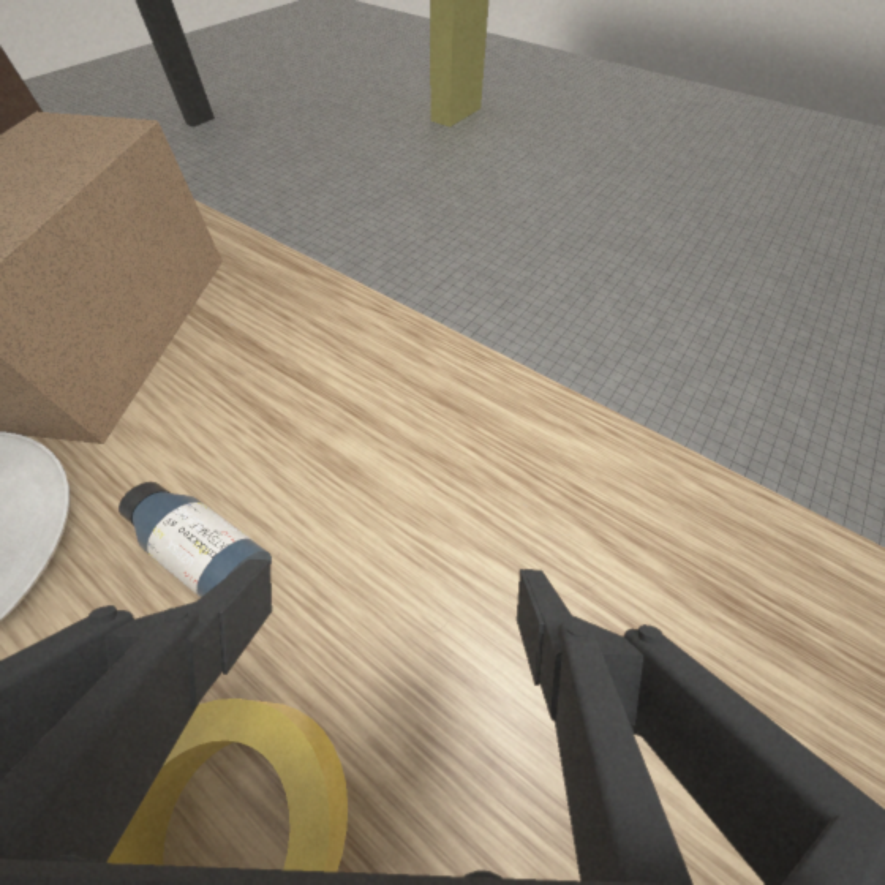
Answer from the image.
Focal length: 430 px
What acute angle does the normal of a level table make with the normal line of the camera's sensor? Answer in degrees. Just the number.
33

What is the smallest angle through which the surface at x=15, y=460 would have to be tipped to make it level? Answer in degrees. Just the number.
12

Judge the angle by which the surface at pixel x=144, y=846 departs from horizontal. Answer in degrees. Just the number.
90

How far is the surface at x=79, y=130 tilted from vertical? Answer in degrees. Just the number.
90

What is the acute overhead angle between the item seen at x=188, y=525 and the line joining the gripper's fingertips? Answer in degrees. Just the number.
31

